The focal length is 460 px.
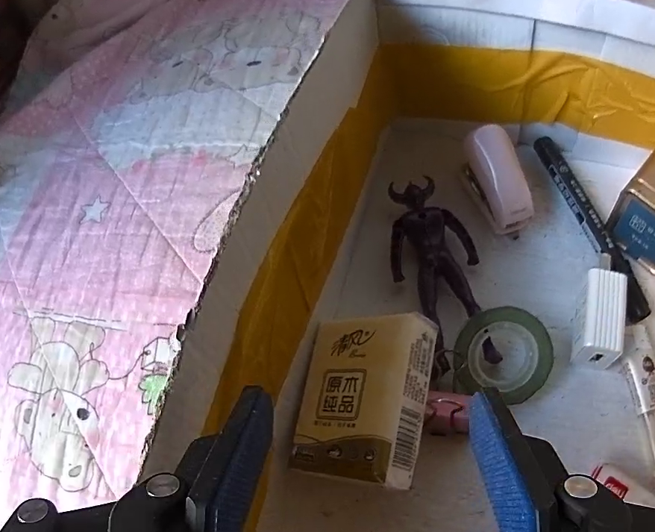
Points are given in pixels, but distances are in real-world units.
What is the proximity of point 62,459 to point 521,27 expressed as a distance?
0.38 metres

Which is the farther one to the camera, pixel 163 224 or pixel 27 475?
pixel 163 224

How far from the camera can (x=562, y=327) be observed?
22.0cm

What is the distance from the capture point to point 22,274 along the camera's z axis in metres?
0.32

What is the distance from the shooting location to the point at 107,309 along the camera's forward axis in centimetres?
28.7

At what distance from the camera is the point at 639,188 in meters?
0.20

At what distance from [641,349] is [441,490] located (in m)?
0.13

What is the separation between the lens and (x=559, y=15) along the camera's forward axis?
19.6 cm

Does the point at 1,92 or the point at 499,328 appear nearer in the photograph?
the point at 499,328

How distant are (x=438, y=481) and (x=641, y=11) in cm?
26.6

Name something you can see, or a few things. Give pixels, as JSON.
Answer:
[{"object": "tissue pack", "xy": [366, 399]}]

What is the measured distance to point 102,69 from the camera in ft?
1.48

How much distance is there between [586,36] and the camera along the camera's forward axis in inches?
7.88

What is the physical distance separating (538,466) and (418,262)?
17.4 centimetres

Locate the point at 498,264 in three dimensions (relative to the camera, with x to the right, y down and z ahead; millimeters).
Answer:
(96, -1, 246)

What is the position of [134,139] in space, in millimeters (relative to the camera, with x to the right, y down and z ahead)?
(-175, -113, 377)

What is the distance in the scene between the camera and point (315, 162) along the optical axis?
0.630 ft

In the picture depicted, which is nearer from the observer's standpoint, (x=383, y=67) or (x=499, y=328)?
(x=499, y=328)
